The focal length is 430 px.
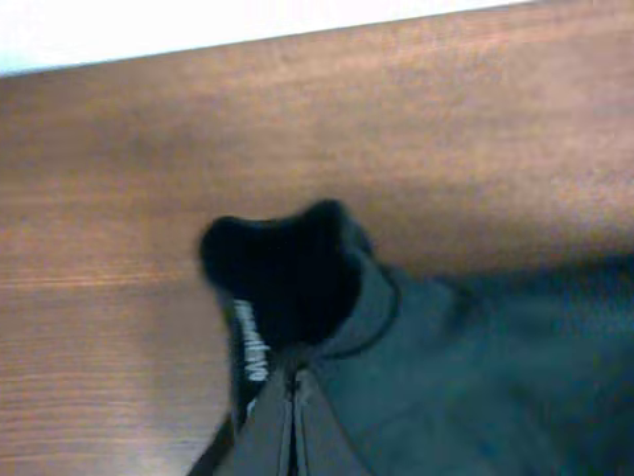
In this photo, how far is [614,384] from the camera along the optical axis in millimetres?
244

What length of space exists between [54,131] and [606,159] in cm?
34.9

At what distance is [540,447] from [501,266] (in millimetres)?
104

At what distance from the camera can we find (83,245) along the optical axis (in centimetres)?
27.2

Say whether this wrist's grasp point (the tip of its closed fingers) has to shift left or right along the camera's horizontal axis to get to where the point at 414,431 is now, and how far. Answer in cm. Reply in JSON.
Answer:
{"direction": "right", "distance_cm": 6.2}

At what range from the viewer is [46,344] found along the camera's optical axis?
26.8 centimetres

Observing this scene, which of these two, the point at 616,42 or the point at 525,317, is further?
the point at 616,42

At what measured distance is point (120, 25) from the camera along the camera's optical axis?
0.813ft

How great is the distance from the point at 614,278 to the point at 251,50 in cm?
25.5

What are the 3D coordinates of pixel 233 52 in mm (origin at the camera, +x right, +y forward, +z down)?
(-55, 276, -121)

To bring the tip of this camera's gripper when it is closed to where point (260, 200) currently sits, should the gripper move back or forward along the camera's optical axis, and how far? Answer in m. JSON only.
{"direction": "forward", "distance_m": 0.173}

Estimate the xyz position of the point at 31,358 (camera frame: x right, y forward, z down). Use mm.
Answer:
(-185, 267, 78)

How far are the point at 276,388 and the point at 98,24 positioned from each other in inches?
10.04

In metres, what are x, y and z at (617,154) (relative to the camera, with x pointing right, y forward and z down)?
(0.177, 0.259, -0.050)

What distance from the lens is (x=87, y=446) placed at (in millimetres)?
261

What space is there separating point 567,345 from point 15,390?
13.27 inches

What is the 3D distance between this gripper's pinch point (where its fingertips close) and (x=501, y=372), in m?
0.192

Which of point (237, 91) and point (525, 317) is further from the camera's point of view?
point (237, 91)

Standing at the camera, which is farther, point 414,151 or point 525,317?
point 414,151

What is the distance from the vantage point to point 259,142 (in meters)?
0.271

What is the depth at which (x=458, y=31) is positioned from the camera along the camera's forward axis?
10.60 inches

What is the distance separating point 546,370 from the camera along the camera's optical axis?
245 mm

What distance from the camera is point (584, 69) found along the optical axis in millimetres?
263

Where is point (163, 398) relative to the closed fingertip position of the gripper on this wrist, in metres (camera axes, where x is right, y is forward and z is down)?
(-0.091, 0.166, 0.066)

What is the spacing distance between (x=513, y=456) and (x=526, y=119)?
198 millimetres
